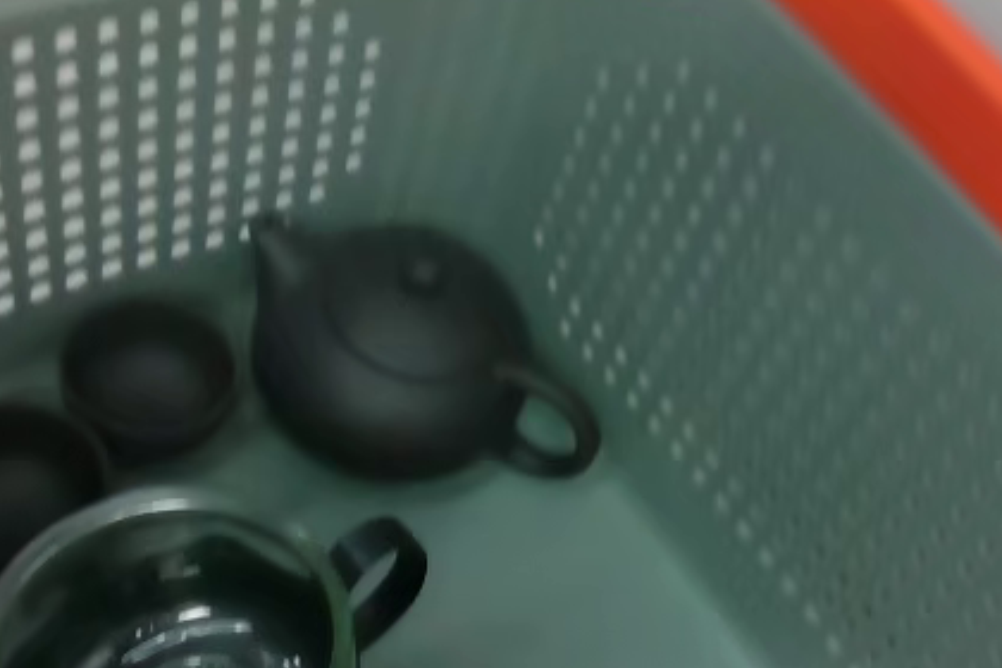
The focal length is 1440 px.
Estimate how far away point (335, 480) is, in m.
0.419
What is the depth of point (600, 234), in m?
0.407
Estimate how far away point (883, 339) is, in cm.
33.9
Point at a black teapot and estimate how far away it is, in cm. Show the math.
Location: (392, 363)
Endpoints: (254, 347), (528, 347)
Size in pixels = 528 − 254 = 274 px
Physical size ≈ 7.7 cm
Distance from the camera = focal length × physical size ÷ size in pixels = 1440 × 7.7 ÷ 274 = 40.5 cm
